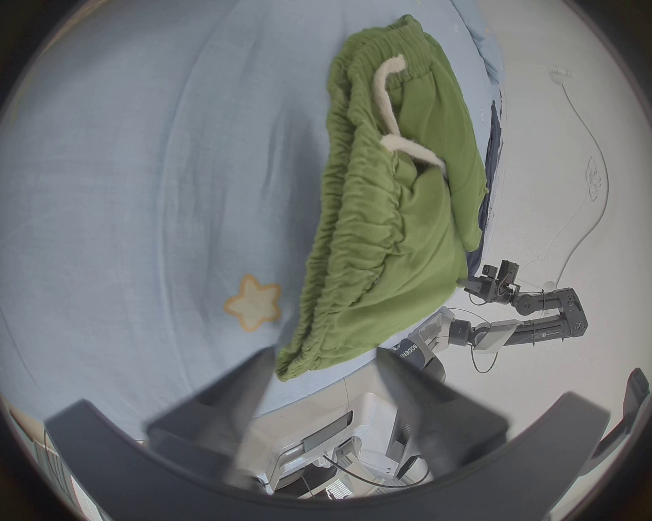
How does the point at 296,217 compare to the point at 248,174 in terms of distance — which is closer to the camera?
the point at 248,174

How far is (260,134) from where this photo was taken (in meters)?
0.070

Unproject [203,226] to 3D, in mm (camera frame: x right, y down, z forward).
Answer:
(-56, -16, 70)

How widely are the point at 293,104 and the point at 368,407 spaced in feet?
1.169

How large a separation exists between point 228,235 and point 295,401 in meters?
0.183

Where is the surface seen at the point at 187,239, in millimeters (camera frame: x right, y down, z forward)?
(-63, -10, 67)

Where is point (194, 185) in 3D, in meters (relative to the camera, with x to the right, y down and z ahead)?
(-0.057, -0.033, 0.062)

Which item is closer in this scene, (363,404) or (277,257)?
(277,257)

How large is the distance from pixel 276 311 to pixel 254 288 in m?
0.024

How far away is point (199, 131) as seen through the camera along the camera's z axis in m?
0.054

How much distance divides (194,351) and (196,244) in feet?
0.214

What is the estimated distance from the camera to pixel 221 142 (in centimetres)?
6.2

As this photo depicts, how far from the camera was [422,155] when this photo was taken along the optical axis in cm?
9.2

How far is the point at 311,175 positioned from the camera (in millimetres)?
95

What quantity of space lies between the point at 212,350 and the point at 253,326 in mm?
30

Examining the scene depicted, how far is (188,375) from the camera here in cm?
8.2

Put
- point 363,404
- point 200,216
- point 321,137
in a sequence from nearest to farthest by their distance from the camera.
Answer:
point 200,216, point 321,137, point 363,404

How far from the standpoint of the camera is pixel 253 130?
68 mm

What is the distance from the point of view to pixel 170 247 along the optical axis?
0.063 m

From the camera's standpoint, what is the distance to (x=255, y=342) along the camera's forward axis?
0.357ft

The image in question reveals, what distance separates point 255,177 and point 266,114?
0.032 metres

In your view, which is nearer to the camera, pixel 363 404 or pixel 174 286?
pixel 174 286

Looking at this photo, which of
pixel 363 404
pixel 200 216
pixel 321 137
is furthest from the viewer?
pixel 363 404
